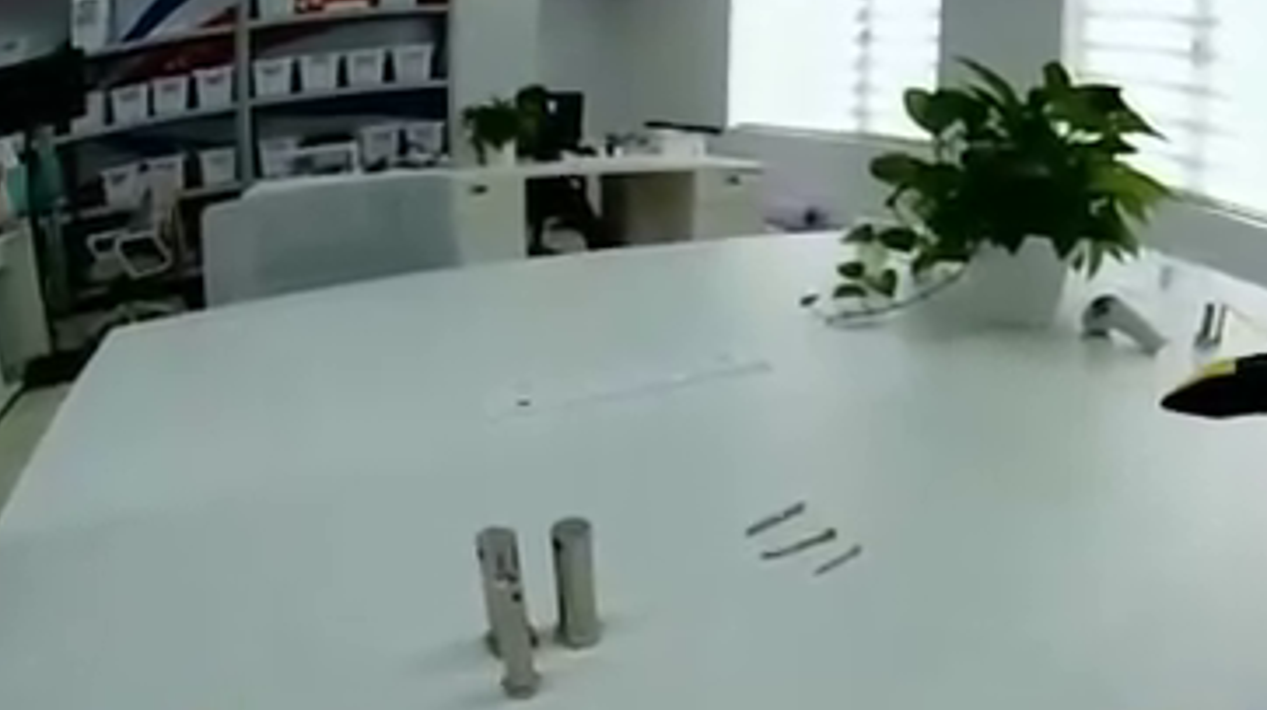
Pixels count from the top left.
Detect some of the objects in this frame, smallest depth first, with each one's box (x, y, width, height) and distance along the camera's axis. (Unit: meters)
silver metal cylinder: [550, 518, 52, 133], 0.357 m
green potted plant: [833, 59, 333, 270], 0.825 m
green potted plant: [462, 98, 66, 66], 3.285 m
white storage bin: [192, 63, 42, 45], 3.957 m
white storage bin: [252, 56, 46, 42], 4.119 m
white storage bin: [388, 42, 46, 42], 4.538 m

